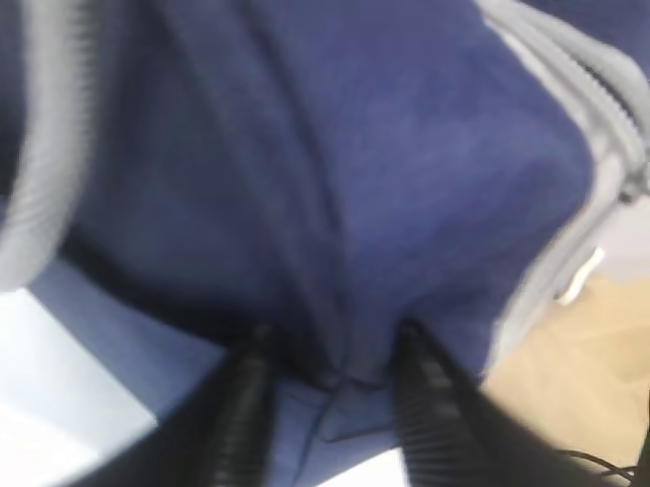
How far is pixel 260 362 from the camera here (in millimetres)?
91

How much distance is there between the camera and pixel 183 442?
2.66 inches

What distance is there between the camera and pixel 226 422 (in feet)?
0.244

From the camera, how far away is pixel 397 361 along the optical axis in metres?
0.096
